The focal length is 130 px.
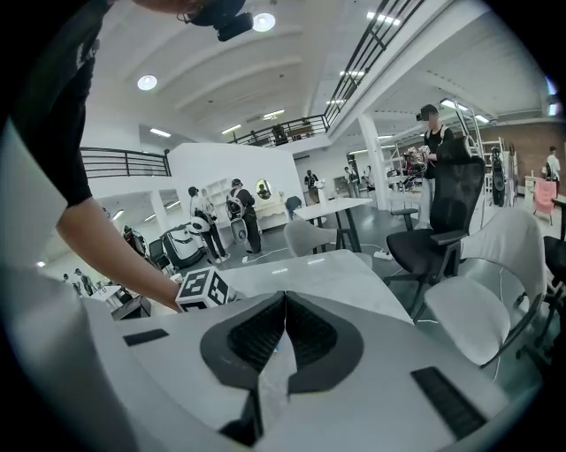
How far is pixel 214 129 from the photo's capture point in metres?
6.007

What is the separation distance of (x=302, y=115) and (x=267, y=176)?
5826mm

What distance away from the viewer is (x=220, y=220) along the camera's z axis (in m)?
3.855

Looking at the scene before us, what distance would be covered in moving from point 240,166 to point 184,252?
2.856m

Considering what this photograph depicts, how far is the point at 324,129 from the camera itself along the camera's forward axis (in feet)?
15.796

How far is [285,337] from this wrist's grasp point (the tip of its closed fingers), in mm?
237

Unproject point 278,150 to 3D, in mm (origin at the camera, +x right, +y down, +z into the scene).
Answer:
(-225, -2165, 3493)

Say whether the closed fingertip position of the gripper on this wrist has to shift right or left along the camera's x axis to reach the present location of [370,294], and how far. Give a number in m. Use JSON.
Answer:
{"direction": "right", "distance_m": 0.218}

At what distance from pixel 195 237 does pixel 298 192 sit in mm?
3327

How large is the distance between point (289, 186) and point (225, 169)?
6.432 feet

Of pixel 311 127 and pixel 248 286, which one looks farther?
pixel 311 127

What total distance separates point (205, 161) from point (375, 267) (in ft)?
15.406

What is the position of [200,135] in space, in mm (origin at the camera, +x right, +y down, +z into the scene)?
(-4404, -4694, 5389)

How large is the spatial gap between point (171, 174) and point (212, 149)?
1.846 metres

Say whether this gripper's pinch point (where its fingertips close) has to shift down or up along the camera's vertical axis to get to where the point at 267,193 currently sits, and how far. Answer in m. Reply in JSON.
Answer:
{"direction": "up", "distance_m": 1.001}

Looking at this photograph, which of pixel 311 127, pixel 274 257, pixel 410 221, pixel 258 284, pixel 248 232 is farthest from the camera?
pixel 311 127

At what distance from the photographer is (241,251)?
10.349 ft

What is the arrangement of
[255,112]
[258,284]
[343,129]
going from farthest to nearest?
[255,112] → [343,129] → [258,284]

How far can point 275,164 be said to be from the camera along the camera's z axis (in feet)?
11.756

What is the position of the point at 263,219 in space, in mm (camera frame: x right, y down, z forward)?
(-682, -214, 3926)

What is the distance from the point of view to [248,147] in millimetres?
3417

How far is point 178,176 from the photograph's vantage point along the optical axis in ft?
11.665

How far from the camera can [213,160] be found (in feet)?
11.255

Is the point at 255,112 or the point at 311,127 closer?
the point at 311,127

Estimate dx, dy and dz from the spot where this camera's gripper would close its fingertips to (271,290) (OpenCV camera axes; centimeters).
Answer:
(-4.0, 15.9, 31.4)

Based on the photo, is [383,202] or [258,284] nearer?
[258,284]

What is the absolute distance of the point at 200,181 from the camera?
3583mm
